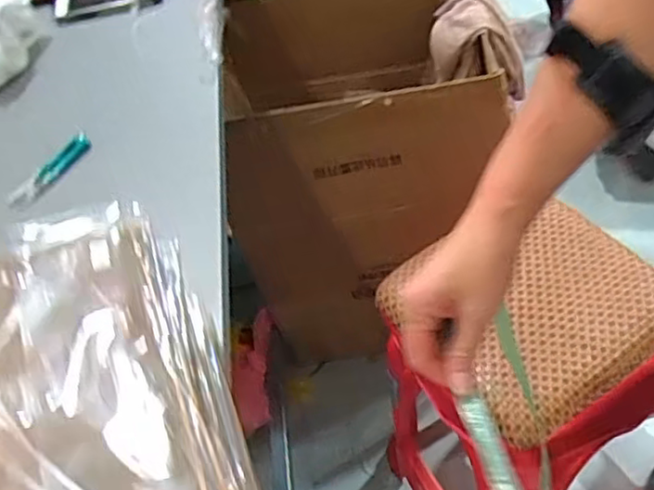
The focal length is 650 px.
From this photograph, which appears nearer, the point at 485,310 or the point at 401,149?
the point at 485,310

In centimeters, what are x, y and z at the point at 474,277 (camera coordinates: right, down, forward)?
(9.8, 2.1, 42.3)

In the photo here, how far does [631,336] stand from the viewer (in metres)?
0.67

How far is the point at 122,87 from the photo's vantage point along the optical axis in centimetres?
82.1

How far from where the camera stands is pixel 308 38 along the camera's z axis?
1251mm

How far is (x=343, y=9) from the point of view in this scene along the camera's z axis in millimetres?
1229

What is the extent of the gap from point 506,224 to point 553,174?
0.04 m

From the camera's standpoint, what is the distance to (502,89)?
92.5 centimetres

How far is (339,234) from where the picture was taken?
1.06 m

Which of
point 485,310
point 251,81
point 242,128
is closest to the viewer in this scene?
point 485,310

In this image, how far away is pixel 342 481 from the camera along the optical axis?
114.4 cm

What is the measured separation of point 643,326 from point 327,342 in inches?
27.34

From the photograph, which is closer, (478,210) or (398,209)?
(478,210)

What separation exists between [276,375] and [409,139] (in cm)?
55.1

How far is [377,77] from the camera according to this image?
1.28 meters

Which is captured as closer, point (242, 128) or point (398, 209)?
point (242, 128)

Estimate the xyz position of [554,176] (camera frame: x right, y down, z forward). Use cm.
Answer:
(15.1, -4.6, 41.8)

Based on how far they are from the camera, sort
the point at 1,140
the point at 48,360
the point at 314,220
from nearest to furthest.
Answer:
the point at 48,360 → the point at 1,140 → the point at 314,220

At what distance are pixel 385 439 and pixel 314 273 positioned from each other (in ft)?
1.11

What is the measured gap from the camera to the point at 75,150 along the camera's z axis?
727 millimetres

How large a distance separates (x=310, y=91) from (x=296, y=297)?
1.311ft

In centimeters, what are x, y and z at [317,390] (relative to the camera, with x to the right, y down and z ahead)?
(-1.4, 28.3, 126.9)

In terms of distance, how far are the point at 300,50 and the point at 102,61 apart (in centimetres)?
49.6
